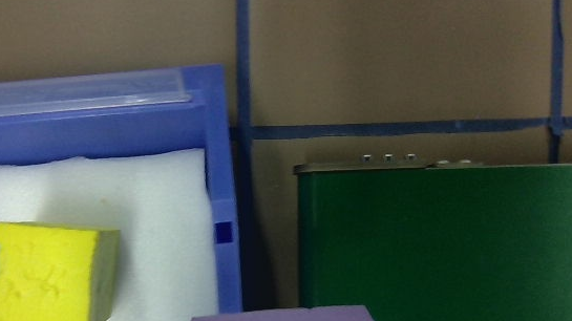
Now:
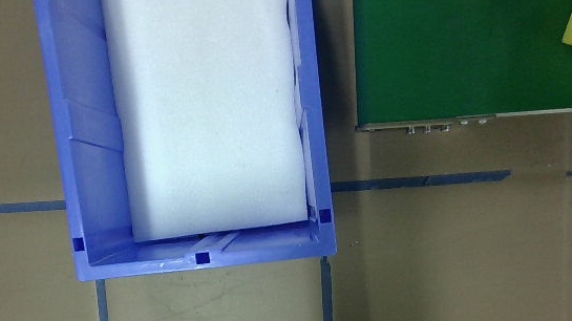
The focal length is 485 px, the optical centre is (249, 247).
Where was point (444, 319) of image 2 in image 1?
out of view
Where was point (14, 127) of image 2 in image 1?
out of view
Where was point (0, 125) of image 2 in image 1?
out of view
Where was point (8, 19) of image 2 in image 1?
out of view
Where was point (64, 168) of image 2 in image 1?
out of view
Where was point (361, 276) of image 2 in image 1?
out of view
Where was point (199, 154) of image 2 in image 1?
out of view
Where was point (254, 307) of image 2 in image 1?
out of view
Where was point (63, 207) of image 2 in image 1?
out of view
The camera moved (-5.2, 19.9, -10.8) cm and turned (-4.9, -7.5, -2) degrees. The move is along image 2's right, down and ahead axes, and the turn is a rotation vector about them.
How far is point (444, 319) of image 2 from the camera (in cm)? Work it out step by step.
In image 1: out of view, so can't triangulate
Depth ≈ 51.2 cm
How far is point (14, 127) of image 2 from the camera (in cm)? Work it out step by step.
In image 1: out of view, so can't triangulate
Depth ≈ 53.1 cm
